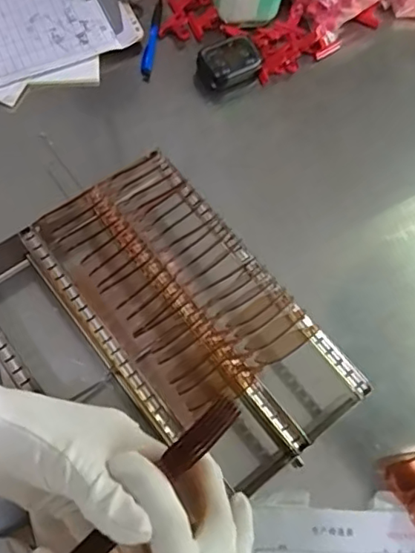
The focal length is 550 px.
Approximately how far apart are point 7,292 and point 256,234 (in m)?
0.280

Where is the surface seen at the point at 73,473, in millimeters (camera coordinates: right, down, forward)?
(-72, 105, 287)

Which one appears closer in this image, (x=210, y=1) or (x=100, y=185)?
(x=100, y=185)

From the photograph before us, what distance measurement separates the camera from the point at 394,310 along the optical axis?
1.935 ft

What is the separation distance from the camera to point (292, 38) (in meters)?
0.704

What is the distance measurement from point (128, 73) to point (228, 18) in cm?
15.0

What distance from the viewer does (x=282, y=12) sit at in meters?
0.712

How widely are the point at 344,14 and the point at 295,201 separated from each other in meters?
0.265

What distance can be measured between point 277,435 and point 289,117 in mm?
386

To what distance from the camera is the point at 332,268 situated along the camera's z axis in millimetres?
597

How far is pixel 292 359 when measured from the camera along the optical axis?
0.587 m

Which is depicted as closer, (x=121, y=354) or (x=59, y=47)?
(x=121, y=354)

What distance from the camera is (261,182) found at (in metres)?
0.631

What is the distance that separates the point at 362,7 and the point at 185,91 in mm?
249

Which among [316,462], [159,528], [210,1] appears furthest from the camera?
[210,1]

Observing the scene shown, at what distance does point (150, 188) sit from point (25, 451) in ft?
0.883

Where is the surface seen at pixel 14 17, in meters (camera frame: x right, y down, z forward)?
(-0.236, -0.317, 0.646)

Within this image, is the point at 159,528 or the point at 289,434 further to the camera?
the point at 289,434

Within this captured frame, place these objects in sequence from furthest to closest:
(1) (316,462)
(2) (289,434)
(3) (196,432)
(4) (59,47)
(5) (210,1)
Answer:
(5) (210,1), (4) (59,47), (1) (316,462), (2) (289,434), (3) (196,432)

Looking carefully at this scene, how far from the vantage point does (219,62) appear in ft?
2.146

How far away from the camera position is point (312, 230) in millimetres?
611

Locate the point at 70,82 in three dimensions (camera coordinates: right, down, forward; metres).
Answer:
(-0.164, -0.232, 0.640)

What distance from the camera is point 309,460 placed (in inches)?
20.34
